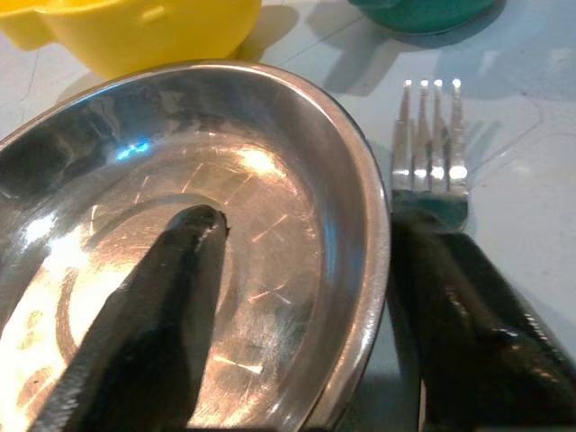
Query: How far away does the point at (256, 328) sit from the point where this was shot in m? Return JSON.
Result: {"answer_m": 0.110}
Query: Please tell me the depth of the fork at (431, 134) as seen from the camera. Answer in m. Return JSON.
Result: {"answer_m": 0.120}
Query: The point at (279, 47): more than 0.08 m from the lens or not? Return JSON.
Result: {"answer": true}
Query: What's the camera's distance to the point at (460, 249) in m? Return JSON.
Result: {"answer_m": 0.079}
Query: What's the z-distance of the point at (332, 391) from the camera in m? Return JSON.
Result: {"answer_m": 0.065}
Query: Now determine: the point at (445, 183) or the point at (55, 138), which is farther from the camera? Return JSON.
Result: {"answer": "point at (55, 138)"}
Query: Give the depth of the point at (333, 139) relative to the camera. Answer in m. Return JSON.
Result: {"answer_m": 0.102}
